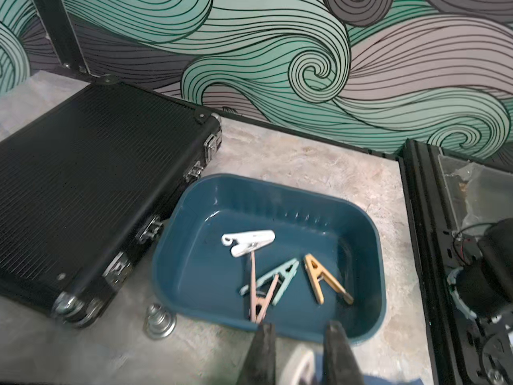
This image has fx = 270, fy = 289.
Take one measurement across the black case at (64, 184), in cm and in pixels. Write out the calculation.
Real span ≈ 21.1 cm
Edge pixels: (2, 141), (148, 244)
Span in pixels = √((148 − 2)² + (244 − 141)²) = 179 px
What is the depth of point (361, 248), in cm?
35.7
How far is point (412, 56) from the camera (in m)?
0.473
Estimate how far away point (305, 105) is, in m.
0.565
